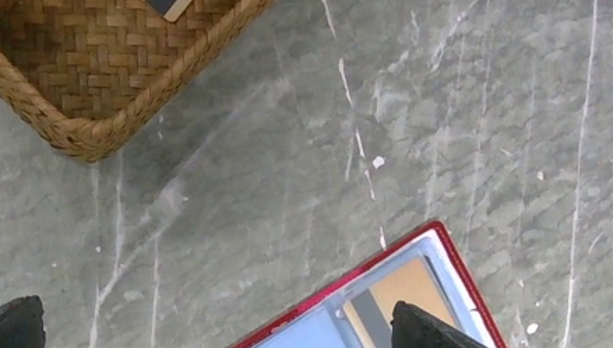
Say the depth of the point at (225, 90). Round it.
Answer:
around 33 centimetres
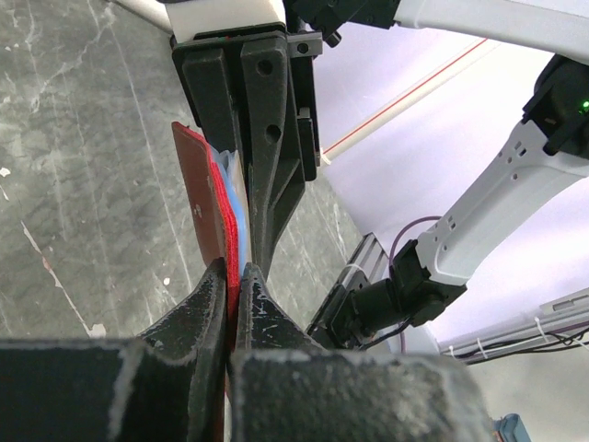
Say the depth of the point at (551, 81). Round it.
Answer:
around 36 centimetres
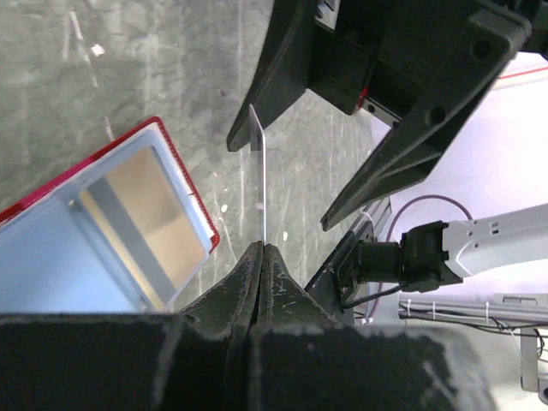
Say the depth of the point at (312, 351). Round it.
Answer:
around 3 centimetres
